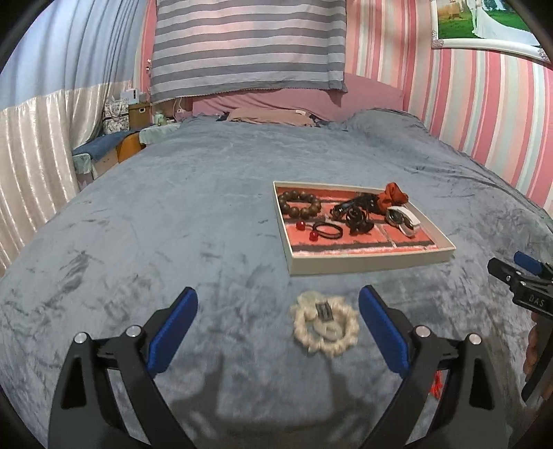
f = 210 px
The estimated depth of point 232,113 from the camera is 1.52 metres.
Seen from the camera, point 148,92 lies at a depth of 1.52 metres.
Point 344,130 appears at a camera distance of 1.50 metres.
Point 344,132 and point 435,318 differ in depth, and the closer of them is point 435,318.
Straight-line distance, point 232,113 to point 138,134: 0.88 metres.
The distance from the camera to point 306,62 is 1.42 metres.
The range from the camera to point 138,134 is 1.47 metres.
